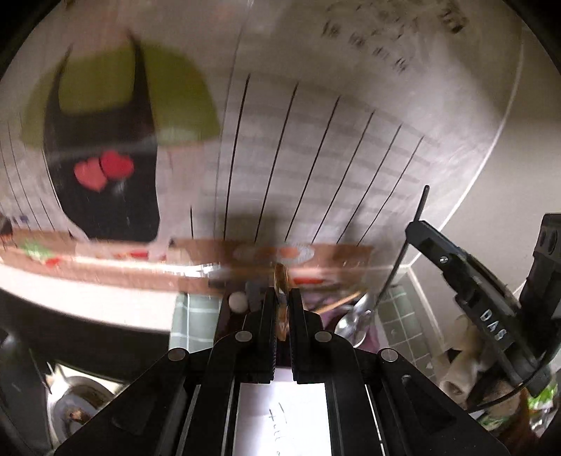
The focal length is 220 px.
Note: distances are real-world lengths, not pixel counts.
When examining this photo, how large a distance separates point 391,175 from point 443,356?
0.363 metres

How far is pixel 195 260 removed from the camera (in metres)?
0.283

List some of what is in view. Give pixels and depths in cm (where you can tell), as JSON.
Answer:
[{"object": "brown wooden utensil", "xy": [281, 279]}, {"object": "purple utensil holder", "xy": [371, 339]}, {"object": "stove burner", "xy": [70, 402]}, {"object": "cartoon wall poster", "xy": [105, 157], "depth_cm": 15.2}, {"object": "white printed mat", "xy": [281, 421], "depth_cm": 21.3}, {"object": "metal spoon", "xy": [352, 326], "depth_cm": 25.0}]

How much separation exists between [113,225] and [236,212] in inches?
6.52

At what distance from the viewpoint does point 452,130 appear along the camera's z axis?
188mm

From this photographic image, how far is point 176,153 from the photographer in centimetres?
17.3

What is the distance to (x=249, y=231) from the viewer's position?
0.863 feet

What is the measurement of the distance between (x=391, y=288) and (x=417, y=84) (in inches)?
15.32

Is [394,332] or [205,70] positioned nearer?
[205,70]

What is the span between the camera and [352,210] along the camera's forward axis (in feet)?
0.874

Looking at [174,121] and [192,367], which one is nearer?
[192,367]

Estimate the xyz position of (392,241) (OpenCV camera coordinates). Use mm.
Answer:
(190, 8, 335)

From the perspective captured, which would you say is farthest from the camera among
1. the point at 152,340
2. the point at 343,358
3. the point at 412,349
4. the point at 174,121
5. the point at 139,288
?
the point at 412,349

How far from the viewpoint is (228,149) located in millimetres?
183

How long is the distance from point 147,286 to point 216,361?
0.298 metres

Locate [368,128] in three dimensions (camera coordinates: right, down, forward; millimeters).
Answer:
(87, -109, 185)

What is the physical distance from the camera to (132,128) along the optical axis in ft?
0.467

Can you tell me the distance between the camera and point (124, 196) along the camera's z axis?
0.620 feet
